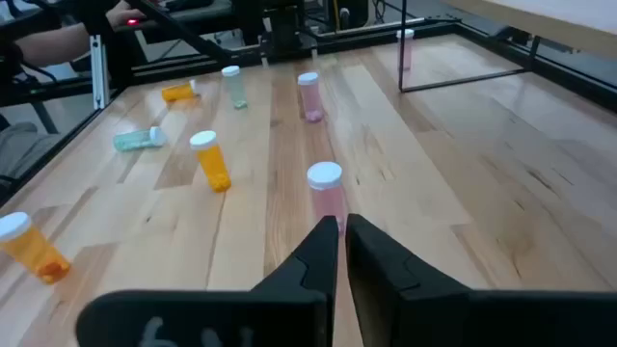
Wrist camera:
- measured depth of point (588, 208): 24.9 cm
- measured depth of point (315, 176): 23.1 cm
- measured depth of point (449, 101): 42.8 cm
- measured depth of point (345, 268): 9.5 cm
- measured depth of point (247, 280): 23.9 cm
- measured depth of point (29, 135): 52.4 cm
